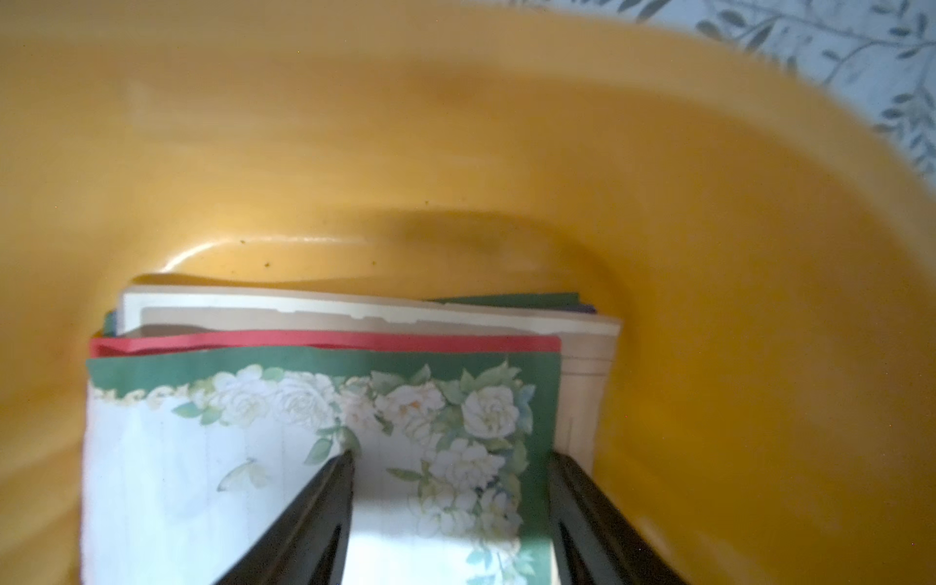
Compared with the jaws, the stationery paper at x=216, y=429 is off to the left.
